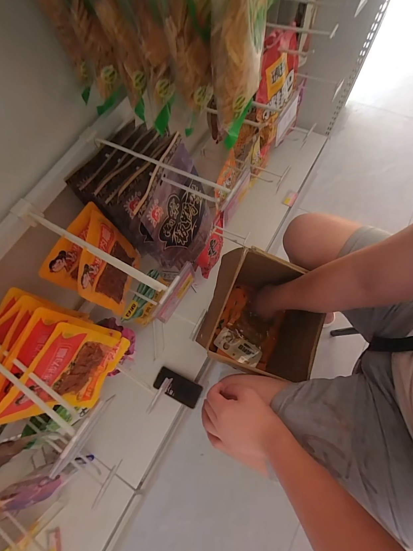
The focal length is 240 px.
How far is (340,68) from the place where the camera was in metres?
1.017

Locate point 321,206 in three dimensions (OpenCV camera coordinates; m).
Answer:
(0.609, -0.366, 1.292)

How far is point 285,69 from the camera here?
57.1cm

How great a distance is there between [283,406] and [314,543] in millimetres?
161

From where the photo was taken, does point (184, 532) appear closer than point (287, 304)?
No

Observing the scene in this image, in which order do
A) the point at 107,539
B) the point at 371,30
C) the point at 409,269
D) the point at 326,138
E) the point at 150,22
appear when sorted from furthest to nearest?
1. the point at 326,138
2. the point at 371,30
3. the point at 107,539
4. the point at 409,269
5. the point at 150,22

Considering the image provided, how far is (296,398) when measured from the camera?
42.1 cm

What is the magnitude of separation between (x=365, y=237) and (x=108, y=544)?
3.712ft

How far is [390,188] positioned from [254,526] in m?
1.624

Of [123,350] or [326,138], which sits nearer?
[123,350]

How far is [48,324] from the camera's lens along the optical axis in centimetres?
37.4

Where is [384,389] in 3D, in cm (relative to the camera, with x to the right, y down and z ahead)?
(30.4, 19.4, 41.5)

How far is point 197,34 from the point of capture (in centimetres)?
25.9

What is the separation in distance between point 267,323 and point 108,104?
714mm

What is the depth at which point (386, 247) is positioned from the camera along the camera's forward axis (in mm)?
363

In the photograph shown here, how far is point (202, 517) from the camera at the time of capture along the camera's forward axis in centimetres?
86.0

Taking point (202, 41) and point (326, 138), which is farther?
point (326, 138)

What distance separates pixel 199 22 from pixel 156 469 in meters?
1.110

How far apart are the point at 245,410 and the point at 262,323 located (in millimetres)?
457

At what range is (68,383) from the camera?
42.0 cm

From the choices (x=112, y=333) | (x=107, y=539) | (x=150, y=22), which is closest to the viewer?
(x=150, y=22)

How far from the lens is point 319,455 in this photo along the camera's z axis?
0.374 m

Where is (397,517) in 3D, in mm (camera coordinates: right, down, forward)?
(261, 332, 334)
